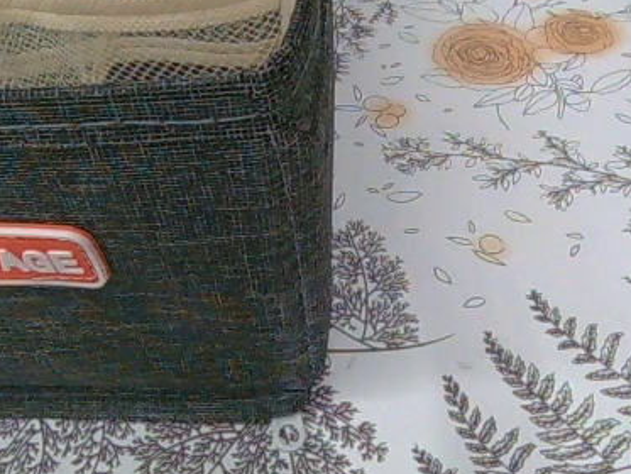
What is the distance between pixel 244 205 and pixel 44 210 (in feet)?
0.109

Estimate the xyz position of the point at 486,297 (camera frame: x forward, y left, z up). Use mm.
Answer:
(196, -50, -17)

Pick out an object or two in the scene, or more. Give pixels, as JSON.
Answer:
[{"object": "mesh-celled box", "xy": [60, 168]}]

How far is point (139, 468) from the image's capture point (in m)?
0.169

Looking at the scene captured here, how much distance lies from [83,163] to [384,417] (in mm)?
109

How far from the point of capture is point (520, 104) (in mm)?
244

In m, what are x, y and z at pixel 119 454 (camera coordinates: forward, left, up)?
(0.172, 0.050, -0.055)

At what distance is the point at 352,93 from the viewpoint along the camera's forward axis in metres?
0.249

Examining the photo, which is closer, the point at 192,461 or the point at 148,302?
the point at 148,302

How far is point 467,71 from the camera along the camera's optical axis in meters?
0.256

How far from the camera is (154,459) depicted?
170 mm

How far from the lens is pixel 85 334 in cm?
14.0

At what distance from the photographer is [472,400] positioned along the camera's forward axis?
0.177 meters

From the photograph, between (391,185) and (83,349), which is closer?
(83,349)

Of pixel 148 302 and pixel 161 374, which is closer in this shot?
pixel 148 302

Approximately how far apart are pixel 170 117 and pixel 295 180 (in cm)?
2.3

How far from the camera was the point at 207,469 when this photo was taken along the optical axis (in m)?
0.168

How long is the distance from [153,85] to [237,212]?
27 millimetres
